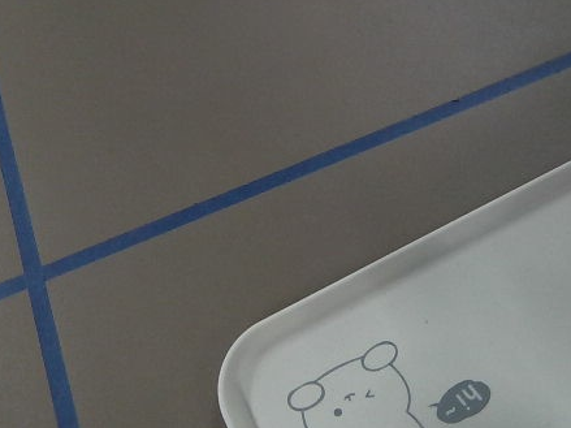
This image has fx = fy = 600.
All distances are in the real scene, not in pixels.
The distance of pixel (212, 195) from pixel (158, 355) is about 9.6 cm.
From the viewpoint of this photo, pixel (102, 204) is 36.1 cm away.
Relative to pixel (158, 355), pixel (254, 22) is further back by 9.9 cm.
Seen from the camera, pixel (109, 402) lies at a depth of 30.6 cm.
The estimated distance from pixel (254, 22) to pixel (204, 29) is 3.4 cm.
